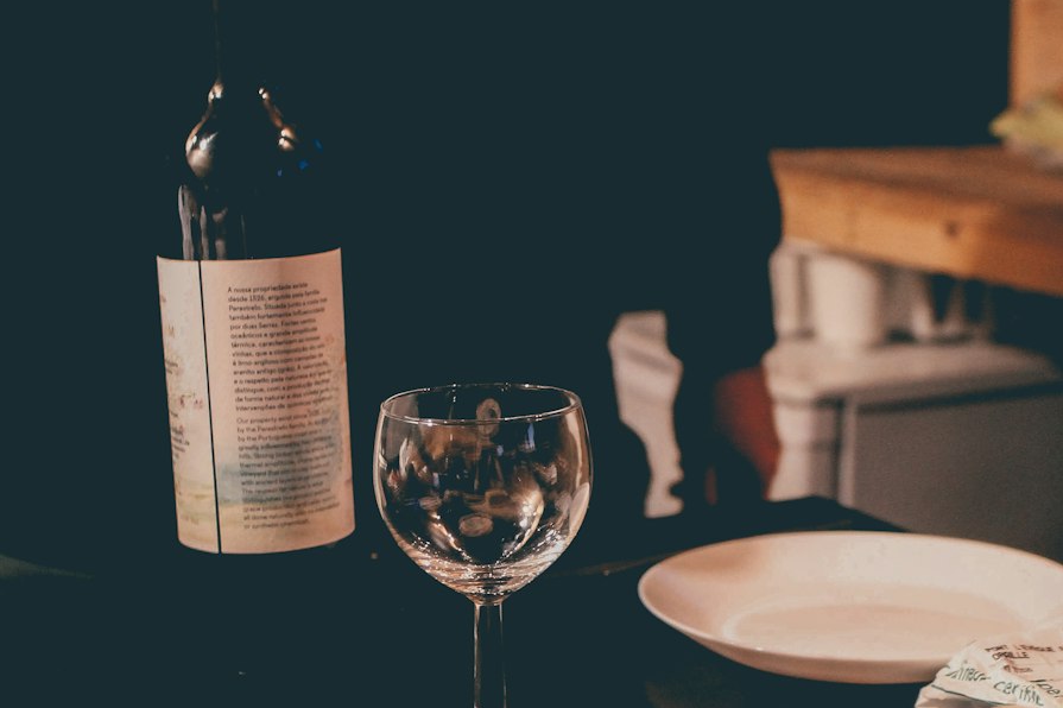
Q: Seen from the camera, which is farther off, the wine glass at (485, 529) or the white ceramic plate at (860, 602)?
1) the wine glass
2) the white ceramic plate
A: 2
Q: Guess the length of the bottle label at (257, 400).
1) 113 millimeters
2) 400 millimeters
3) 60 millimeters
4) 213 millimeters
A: 1
